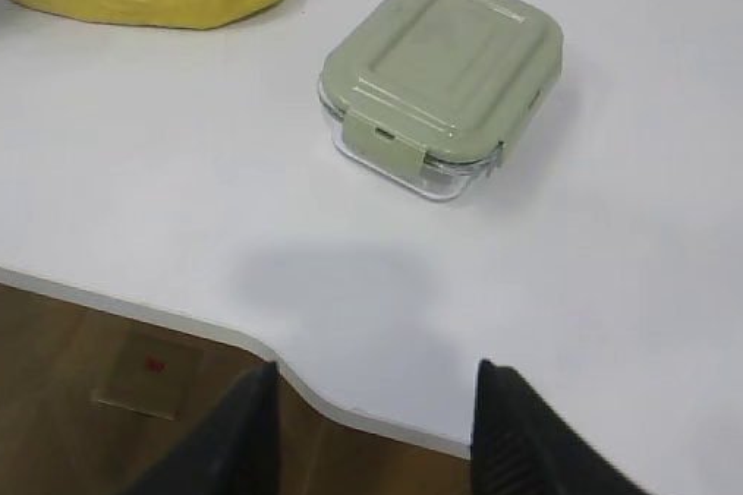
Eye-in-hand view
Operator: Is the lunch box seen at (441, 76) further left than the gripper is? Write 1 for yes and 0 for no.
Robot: 0
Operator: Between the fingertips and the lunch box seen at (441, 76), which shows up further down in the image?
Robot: The fingertips are further down in the image.
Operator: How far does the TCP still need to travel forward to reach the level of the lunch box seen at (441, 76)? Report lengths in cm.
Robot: The lunch box seen at (441, 76): 28.9 centimetres.
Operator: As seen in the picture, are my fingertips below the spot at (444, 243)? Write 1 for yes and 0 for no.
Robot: 1.
